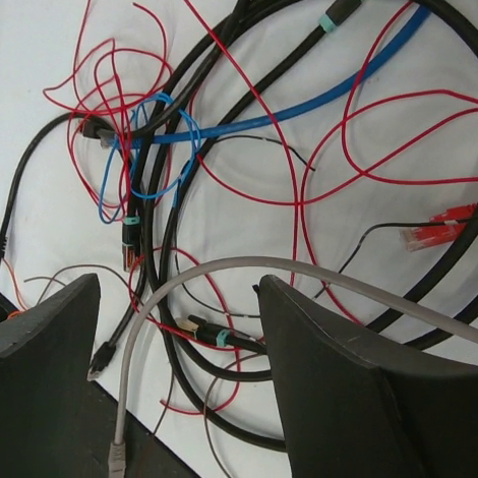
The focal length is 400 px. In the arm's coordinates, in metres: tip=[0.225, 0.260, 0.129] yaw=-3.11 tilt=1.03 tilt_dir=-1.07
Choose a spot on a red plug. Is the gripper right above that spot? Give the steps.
Red plug: at (419, 238)
Spot straight below the gripper: (287, 262)
Gap right in the picture ≈ 0.068 m
Gap up in the picture ≈ 0.015 m
Picture right, in the arm's axes = (cos(yaw), sin(yaw)) = (cos(-3.11), sin(-3.11)) = (-1.000, -0.032)
Picture up, in the arm's axes = (-sin(yaw), cos(yaw)) = (0.032, -1.000)
Move = gap right × picture right + gap up × picture up = 0.068 × (-1.000, -0.032) + 0.015 × (0.032, -1.000) = (-0.068, -0.017) m
New position = tip + move = (0.225, 0.260) + (-0.068, -0.017) = (0.157, 0.243) m
Length of the move = √((-0.068)² + (-0.017)²) = 0.070 m
Lined up (within 0.02 m)? 0.070 ≥ 0.02, so no
